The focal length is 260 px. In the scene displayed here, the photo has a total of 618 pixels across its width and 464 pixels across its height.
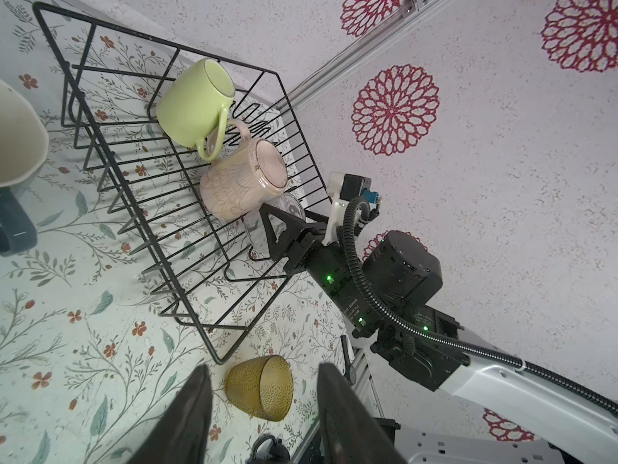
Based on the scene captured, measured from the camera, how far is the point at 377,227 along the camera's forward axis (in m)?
0.764

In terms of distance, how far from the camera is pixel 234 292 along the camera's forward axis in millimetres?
431

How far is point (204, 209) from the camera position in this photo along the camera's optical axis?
0.406 metres

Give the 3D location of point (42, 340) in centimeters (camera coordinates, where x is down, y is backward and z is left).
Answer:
(9.6, -20.7, 24.9)

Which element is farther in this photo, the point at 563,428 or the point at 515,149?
the point at 515,149

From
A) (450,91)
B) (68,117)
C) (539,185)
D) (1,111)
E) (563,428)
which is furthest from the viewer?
(450,91)

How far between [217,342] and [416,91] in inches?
27.57

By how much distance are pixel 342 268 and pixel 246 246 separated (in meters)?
0.217

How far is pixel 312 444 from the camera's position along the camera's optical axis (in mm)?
487

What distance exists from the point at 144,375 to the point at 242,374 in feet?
0.405

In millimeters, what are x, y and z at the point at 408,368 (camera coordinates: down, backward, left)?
(146, -319, -110)

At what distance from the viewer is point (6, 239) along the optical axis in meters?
0.146

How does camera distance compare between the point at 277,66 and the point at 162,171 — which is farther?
the point at 277,66

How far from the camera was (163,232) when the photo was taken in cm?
34.5

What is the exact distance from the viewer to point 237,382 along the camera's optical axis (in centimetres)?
34.7

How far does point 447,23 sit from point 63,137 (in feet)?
2.587

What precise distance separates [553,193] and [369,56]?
0.502 metres

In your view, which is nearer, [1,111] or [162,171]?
[1,111]

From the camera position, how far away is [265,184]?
0.348 metres

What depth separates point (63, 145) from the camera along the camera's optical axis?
0.262 metres

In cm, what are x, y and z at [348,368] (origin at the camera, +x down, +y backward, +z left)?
(32.4, -68.5, -9.3)

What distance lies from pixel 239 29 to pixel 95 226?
0.479 meters

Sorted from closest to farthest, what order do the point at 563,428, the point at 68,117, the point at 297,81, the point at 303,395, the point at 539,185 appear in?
the point at 68,117, the point at 563,428, the point at 303,395, the point at 539,185, the point at 297,81
